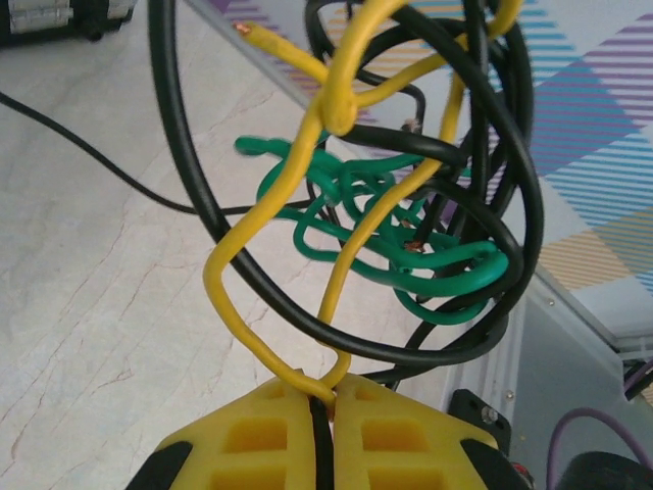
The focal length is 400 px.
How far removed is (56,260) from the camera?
0.216m

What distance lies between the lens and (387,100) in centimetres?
41.4

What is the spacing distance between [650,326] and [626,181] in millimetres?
241

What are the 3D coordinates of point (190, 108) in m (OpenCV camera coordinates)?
(-0.097, -0.102, 0.295)

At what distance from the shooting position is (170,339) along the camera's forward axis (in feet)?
0.773

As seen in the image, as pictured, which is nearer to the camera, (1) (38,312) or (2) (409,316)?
(1) (38,312)

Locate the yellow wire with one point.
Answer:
[239,245]

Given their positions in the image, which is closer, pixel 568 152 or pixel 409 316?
pixel 409 316

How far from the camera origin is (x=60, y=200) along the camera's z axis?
0.746 feet

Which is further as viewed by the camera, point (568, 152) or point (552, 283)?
point (552, 283)

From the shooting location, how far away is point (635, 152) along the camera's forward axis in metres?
0.361

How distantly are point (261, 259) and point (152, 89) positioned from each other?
0.472 ft

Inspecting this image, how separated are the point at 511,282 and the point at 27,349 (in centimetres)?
22.1

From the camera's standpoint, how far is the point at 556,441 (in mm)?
392

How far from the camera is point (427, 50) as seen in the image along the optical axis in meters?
0.361

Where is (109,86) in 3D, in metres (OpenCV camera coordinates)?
(-0.142, -0.107, 0.266)

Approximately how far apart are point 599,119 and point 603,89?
29mm

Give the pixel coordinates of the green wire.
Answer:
(449, 270)

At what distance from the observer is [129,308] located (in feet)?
0.750
